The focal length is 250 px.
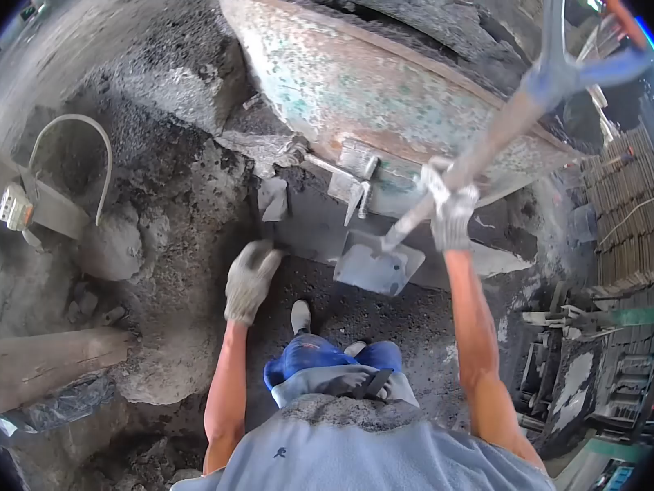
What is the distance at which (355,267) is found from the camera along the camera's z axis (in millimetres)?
803

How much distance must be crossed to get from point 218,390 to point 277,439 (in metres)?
0.147

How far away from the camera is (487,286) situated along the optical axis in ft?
4.197

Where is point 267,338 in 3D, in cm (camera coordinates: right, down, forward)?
(-31.4, 49.3, 124.7)

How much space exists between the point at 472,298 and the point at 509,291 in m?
1.463

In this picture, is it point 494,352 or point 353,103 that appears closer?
point 494,352

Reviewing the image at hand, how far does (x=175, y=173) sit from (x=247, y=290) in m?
0.431

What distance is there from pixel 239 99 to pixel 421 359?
155.0 cm

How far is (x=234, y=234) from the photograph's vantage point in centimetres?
89.4

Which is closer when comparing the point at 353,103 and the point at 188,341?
the point at 353,103

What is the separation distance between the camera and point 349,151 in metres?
0.539

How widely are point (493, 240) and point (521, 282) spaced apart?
3.047ft

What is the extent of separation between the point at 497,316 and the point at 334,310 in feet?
3.472

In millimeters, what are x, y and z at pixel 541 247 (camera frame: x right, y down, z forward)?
(1680, 13, 1435)

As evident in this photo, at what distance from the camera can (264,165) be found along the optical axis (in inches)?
30.47

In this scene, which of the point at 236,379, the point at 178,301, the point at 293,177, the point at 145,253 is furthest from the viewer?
the point at 293,177

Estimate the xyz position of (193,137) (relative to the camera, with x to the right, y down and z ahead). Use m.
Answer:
(-0.370, -0.302, 0.582)

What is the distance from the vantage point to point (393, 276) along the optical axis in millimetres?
802

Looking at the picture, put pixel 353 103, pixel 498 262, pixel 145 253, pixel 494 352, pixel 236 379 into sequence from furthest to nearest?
pixel 498 262, pixel 145 253, pixel 353 103, pixel 236 379, pixel 494 352

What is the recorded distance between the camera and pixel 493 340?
0.310m

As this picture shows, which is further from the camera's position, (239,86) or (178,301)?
(178,301)

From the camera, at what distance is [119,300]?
1.708 ft

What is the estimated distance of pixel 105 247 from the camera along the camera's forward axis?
44.6 cm
